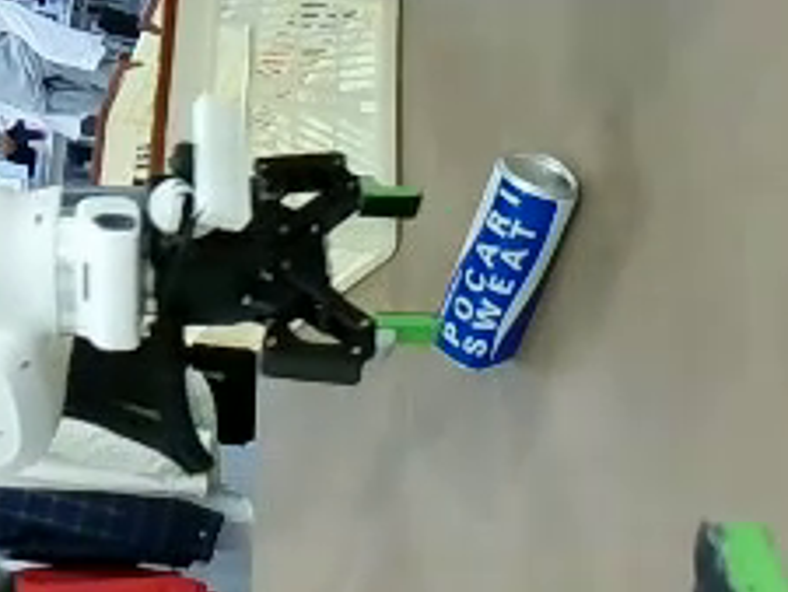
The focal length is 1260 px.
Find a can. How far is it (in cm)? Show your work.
Pixel: (523, 211)
Endpoints: (465, 361), (546, 156)
Size in the image = √((546 - 465)² + (361 - 156)²) = 220 px
Physical size ≈ 13.8 cm
Distance = focal length · physical size / size in the image = 1260 · 13.8 / 220 = 79.0 cm
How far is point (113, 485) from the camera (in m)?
2.16
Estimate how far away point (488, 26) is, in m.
0.91
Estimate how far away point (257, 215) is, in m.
0.71
